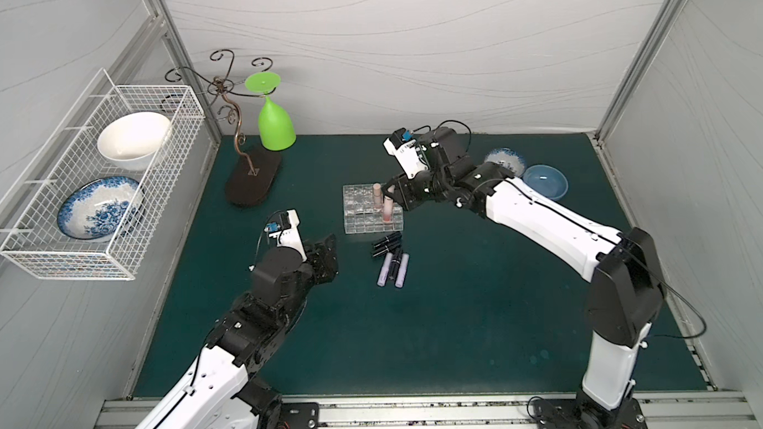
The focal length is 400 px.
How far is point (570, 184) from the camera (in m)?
1.073
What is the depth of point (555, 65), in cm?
108.9
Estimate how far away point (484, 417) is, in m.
0.764
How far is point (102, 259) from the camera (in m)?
0.548
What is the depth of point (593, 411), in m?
0.657
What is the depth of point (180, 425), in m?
0.462
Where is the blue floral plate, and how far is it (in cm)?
(97, 207), 65.6 cm
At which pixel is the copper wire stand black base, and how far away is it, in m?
(249, 181), 1.111 m
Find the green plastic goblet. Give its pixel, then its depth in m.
(276, 132), 0.936 m
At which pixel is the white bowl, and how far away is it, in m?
(132, 146), 0.747 m
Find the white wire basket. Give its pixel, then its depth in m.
(88, 202), 0.648 m
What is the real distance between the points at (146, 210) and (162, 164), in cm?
8.3
